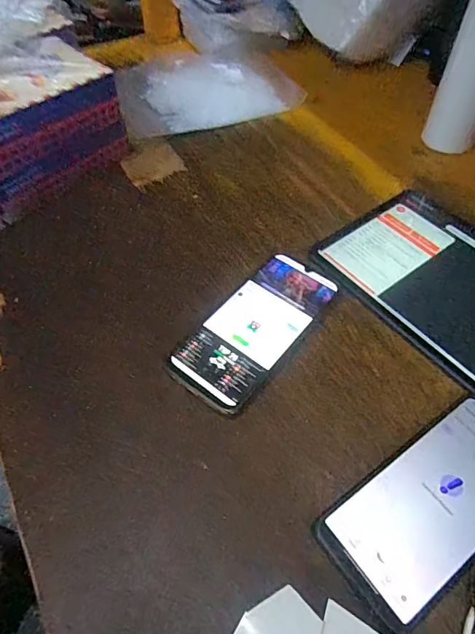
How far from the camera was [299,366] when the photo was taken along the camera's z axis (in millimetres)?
371

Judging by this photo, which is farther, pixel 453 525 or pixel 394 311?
pixel 394 311

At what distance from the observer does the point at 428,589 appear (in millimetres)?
268

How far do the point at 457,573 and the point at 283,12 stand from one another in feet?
2.466

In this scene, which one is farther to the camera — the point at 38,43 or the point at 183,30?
the point at 183,30

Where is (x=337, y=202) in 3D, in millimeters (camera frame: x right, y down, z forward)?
(113, -129, 493)

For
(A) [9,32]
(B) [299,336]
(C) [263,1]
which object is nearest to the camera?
(B) [299,336]

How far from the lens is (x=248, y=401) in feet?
1.150

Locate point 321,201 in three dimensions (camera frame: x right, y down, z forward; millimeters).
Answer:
(95, -131, 496)

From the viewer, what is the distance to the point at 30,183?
45.7 centimetres

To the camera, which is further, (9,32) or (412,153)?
(412,153)

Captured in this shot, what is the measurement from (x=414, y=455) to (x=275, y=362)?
125mm

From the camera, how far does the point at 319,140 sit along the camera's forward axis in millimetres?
556

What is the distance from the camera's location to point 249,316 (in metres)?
0.393

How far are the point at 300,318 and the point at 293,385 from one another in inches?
2.51

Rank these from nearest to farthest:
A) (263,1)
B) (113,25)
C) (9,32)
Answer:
(9,32)
(263,1)
(113,25)

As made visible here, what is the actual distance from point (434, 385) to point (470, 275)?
0.132 meters

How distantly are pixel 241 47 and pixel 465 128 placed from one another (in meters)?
0.356

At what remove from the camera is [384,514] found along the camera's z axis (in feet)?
0.967

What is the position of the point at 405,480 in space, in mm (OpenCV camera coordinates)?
(119, 116, 309)

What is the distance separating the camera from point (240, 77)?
61.6cm

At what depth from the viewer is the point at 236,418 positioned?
34.3 centimetres

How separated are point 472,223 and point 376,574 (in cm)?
36.9
